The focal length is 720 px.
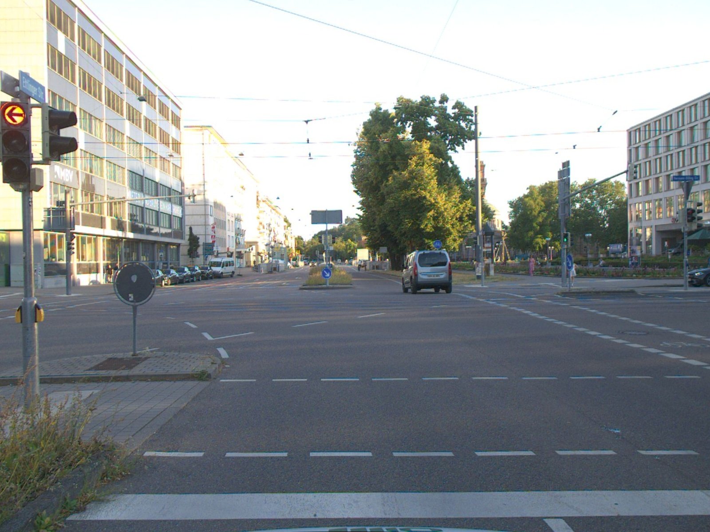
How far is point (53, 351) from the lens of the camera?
1355 cm

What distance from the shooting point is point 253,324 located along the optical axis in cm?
1782

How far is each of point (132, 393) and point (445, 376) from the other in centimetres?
428

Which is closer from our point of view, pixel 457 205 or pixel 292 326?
pixel 292 326

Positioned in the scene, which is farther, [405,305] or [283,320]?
[405,305]

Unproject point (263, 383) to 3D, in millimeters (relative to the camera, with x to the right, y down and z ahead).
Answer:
(-1221, 1488, 9522)

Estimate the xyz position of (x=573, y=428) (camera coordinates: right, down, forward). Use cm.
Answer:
(209, 148, 687)

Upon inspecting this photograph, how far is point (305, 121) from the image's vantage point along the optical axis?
2122 centimetres

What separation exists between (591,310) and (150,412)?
15636mm

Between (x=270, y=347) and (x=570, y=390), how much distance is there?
6.12 meters

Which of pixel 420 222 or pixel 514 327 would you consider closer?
pixel 514 327

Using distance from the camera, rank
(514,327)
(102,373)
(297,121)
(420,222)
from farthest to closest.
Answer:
(420,222) > (297,121) > (514,327) > (102,373)

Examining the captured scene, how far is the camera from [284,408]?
7825 millimetres

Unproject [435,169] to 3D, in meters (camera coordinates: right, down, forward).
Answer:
(7.11, -8.22, 63.68)

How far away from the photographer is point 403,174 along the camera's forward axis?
196ft

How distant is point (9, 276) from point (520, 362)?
162ft

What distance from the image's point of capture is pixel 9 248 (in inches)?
2059

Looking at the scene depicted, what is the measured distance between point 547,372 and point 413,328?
642 centimetres

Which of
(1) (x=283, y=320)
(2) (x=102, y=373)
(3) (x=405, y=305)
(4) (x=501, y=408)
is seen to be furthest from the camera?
(3) (x=405, y=305)

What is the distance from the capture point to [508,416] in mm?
7402

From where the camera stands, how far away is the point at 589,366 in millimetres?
10924

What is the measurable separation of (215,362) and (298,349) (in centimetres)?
250

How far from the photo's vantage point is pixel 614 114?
2189 centimetres
